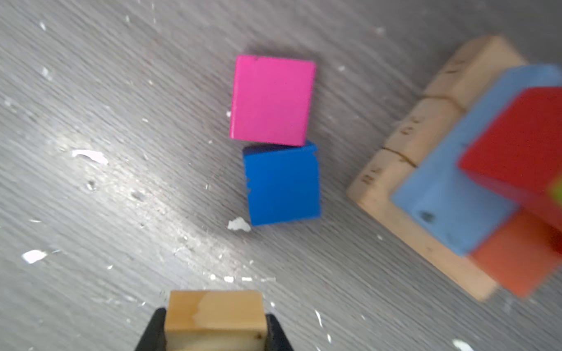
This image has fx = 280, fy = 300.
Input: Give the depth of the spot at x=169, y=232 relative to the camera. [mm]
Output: 124mm
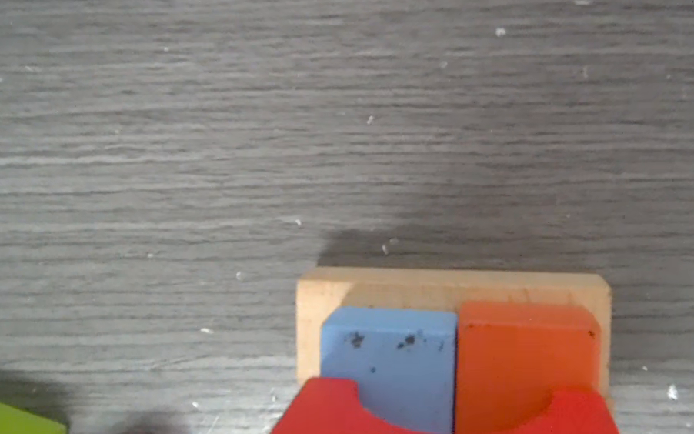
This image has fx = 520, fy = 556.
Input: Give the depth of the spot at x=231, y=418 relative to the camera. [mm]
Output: 155mm
